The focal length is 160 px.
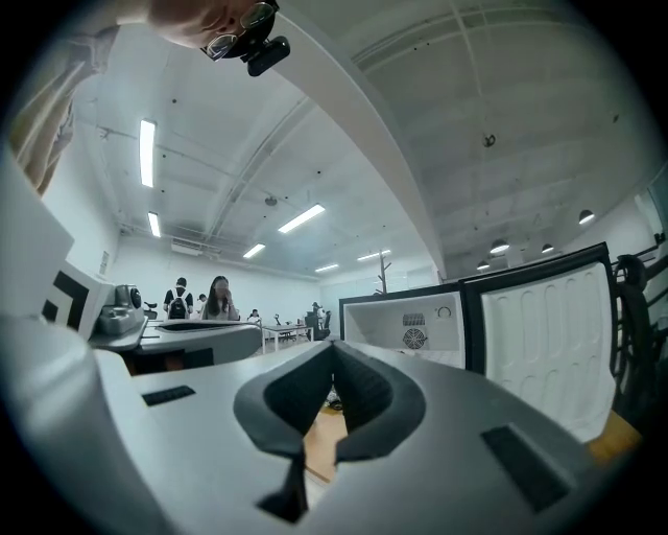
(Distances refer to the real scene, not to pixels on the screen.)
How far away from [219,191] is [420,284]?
5.755 m

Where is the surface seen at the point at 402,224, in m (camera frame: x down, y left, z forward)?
(-1.168, -1.952, 4.221)

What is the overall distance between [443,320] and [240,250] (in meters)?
5.422

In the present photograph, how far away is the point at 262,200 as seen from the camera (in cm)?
306.5

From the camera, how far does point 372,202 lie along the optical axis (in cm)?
345.0

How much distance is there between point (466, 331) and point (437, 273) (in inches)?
203.74

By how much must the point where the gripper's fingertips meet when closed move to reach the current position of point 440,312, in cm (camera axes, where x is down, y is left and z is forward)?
(12.1, -39.4, 38.8)

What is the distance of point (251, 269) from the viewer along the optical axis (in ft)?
16.601

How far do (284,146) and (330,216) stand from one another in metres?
2.125

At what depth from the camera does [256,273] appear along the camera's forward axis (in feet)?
16.836

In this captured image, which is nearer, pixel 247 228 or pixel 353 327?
pixel 353 327

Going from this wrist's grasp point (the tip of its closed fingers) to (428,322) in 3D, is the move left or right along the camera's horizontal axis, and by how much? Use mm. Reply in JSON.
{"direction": "right", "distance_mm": 360}

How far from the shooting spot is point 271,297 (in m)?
5.231

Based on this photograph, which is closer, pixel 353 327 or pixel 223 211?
pixel 353 327

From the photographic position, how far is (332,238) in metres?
4.987

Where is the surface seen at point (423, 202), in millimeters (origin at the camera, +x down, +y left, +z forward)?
(-639, -907, 1416)

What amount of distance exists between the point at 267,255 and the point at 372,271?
3.801 meters

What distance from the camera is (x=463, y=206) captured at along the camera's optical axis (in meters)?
3.091

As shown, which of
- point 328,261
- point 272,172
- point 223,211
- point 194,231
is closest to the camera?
point 272,172

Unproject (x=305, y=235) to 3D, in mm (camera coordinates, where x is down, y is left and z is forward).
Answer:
(-900, 878, 4729)

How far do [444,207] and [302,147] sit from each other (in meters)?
3.374

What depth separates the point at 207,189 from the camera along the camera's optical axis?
2343 millimetres

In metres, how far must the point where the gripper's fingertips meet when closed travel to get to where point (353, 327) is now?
0.505

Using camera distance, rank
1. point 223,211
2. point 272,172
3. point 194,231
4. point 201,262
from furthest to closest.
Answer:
1. point 201,262
2. point 194,231
3. point 223,211
4. point 272,172

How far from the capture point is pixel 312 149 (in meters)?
2.134

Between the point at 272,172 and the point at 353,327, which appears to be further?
the point at 272,172

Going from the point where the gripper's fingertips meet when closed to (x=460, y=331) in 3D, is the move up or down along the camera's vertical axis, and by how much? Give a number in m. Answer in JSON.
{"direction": "down", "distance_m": 0.102}
